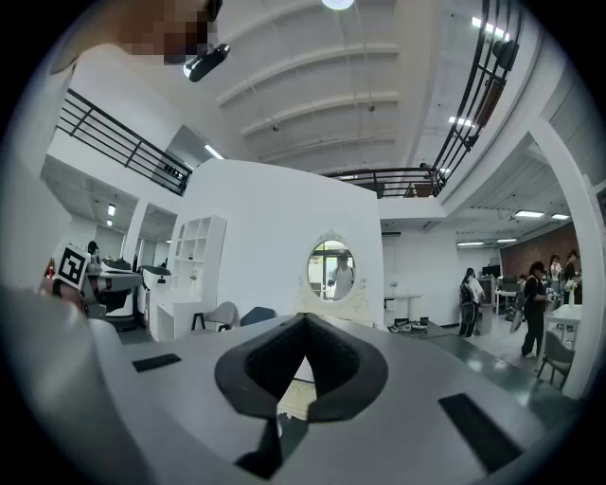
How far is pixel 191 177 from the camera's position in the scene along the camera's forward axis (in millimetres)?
2840

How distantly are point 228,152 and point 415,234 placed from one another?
642.2cm

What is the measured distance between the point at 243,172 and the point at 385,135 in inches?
204.36

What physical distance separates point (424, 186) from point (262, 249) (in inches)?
148.71

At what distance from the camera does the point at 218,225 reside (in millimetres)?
1761

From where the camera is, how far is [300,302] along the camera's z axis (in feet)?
4.196

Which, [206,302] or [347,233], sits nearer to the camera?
[347,233]

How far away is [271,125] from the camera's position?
4071 mm

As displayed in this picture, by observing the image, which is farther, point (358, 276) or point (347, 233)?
point (347, 233)

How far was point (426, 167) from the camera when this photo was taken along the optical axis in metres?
2.700

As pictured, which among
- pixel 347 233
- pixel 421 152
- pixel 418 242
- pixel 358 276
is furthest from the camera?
pixel 421 152

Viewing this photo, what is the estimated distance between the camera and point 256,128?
4.031 meters

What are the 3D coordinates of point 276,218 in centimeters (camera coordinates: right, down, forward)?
(-33.9, -28.4, 161.0)

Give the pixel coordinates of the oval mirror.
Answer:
[330, 270]

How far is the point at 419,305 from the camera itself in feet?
9.135

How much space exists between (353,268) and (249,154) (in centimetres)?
607.2

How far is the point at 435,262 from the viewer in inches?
116.37

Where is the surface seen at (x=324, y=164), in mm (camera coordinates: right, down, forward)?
(830, -3461, 5779)
